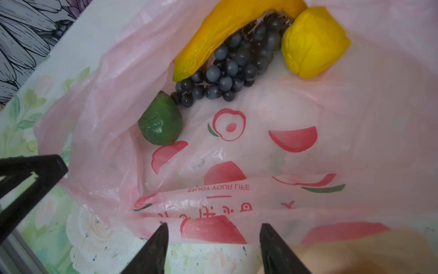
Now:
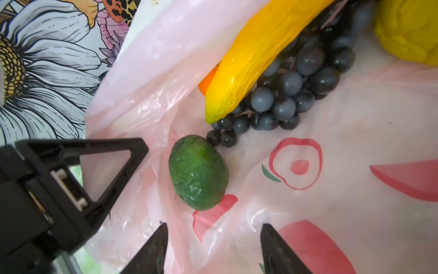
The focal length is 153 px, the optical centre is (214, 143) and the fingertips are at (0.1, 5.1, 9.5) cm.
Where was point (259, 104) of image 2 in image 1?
[211, 75]
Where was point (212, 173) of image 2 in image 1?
[172, 115]
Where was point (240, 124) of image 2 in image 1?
[197, 91]
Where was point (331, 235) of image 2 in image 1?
[243, 170]
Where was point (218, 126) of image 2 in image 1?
[181, 89]
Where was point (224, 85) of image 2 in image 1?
[189, 49]
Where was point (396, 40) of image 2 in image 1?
[288, 56]
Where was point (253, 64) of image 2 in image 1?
[209, 39]
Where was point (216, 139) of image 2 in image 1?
[178, 98]
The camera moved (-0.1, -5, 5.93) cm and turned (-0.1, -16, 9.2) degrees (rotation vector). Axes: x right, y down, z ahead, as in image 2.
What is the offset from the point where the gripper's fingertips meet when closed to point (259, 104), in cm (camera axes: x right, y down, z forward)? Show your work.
In image 1: (211, 75)
Lens distortion: small, but non-square pixels can throw off triangulation
Depth by eye: about 12.8 cm
Right of the camera: about 3.8 cm
Down from the camera: about -3.0 cm
From the fingertips = (right, down, depth) - fingertips = (3.8, -3.0, 12.8) - (0.1, 5.1, 9.5) = (3.7, -8.1, 3.3) cm
Would the fingertips close on that exact spot? no
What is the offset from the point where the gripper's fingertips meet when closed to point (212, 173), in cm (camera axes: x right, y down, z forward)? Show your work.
In image 1: (172, 115)
Lens distortion: small, but non-square pixels can throw off triangulation
Depth by eye: about 14.3 cm
Right of the camera: about -0.2 cm
Down from the camera: about 2.6 cm
From the fingertips = (right, down, depth) - fingertips = (-0.2, 2.6, 14.3) - (0.1, 5.1, 9.5) = (-0.3, -2.5, 4.8) cm
Would the fingertips close on that exact spot? no
